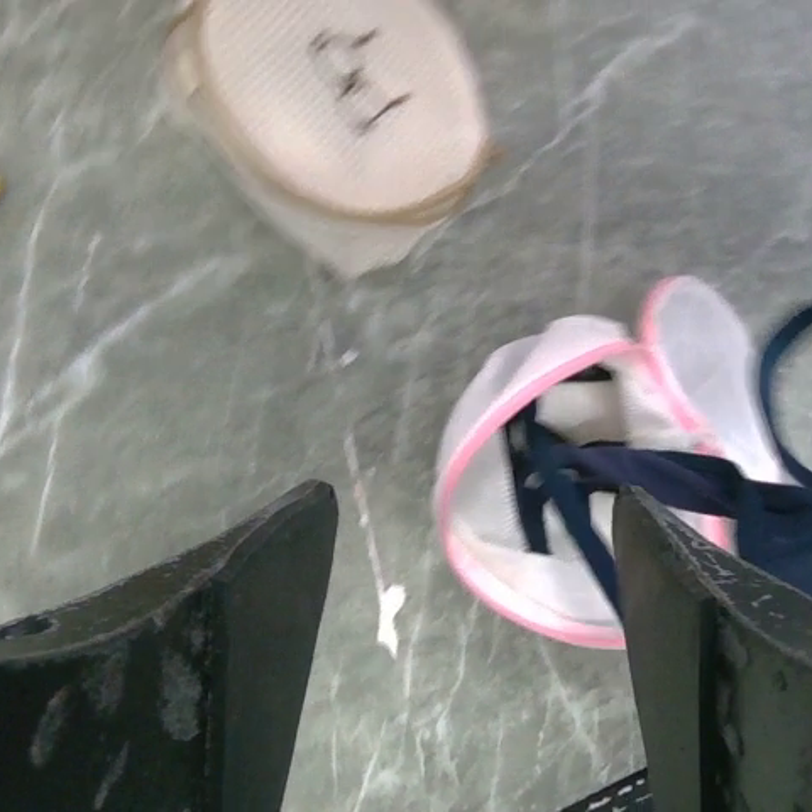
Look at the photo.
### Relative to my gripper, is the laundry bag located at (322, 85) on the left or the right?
I'd say left.

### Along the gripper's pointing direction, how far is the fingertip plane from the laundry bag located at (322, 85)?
Approximately 294 mm.

